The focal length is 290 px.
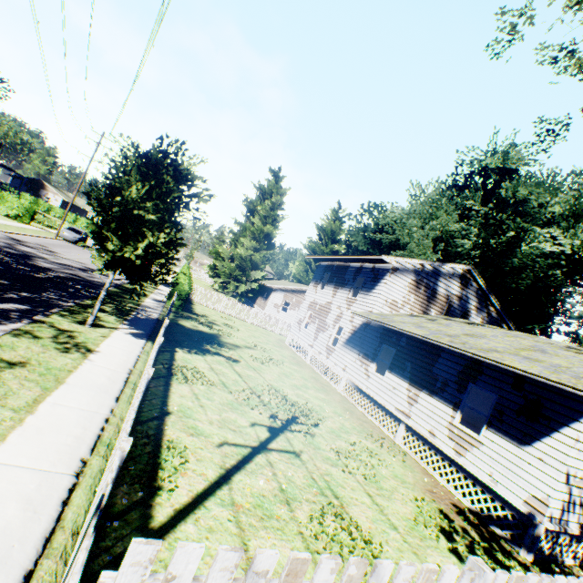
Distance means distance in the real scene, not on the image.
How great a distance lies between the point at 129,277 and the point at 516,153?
37876 millimetres

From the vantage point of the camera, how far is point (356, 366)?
1628cm

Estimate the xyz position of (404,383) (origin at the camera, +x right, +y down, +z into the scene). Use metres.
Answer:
(5.02, 4.09, 13.01)

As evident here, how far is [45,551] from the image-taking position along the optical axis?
10.6ft

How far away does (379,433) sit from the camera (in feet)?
41.5

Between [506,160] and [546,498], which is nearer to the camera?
[546,498]

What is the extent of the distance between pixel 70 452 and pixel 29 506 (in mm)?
1093

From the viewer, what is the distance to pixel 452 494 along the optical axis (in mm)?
9633

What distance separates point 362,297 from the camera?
1847 centimetres

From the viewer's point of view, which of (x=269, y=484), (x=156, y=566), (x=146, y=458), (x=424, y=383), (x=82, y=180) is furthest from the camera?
(x=82, y=180)

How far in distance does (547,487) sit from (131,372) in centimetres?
1161

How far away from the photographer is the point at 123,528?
395cm

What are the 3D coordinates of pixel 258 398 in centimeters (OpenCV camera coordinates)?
(-121, 390, 1062)

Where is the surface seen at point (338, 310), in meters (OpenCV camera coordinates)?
(3.28, 1.31, 20.38)

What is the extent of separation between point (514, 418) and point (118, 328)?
13.9 metres

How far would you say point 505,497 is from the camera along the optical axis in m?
8.23

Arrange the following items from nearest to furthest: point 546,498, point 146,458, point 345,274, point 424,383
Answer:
point 146,458
point 546,498
point 424,383
point 345,274

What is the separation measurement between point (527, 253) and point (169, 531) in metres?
29.5

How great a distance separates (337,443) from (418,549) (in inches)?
149

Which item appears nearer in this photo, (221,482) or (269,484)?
(221,482)

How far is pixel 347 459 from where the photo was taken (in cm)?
886

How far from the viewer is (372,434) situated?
1193 centimetres

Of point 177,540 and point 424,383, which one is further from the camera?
point 424,383
